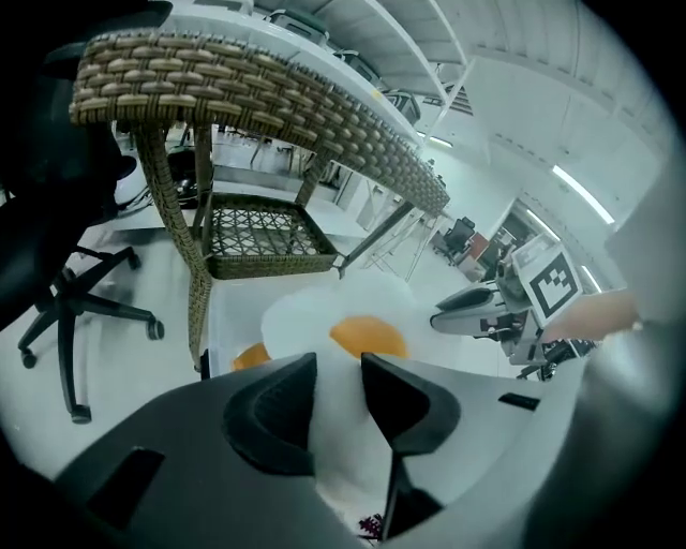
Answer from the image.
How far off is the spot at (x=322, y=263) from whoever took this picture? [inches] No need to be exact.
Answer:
19 inches
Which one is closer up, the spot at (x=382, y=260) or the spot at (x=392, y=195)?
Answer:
The spot at (x=392, y=195)
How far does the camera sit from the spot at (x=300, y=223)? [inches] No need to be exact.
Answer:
24 inches
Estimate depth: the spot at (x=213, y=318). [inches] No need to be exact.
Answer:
10 inches
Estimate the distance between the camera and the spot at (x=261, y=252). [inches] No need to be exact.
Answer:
16 inches
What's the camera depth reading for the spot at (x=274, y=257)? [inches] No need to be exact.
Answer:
15 inches
